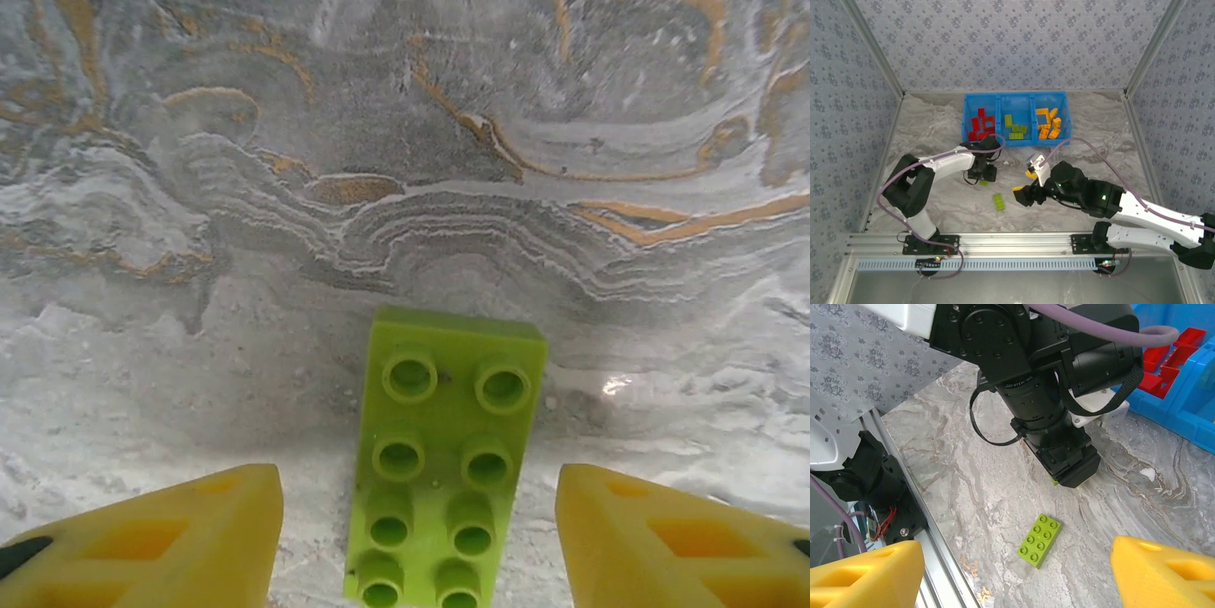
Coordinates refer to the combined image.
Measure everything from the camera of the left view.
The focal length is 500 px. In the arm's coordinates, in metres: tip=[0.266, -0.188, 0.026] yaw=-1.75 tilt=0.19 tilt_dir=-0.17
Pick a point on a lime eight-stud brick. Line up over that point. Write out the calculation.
Lime eight-stud brick: at (443, 476)
Where the gripper would land: (418, 483)
Offset right in the picture ≈ 0.005 m
Offset up in the picture ≈ 0.002 m
Picture right, in the arm's axes = (cos(yaw), sin(yaw)) = (cos(-1.75), sin(-1.75)) = (-0.178, -0.984)
Picture up, in the arm's axes = (-sin(yaw), cos(yaw)) = (0.984, -0.178)
Move = offset right × picture right + offset up × picture up = 0.005 × (-0.178, -0.984) + 0.002 × (0.984, -0.178) = (0.001, -0.005) m
Goal = tip + move = (0.266, -0.188) + (0.001, -0.005) = (0.267, -0.193) m
Distance to move = √(0.001² + (-0.005)²) = 0.005 m
Lined up already (within 0.02 m)? 0.005 < 0.02, so yes
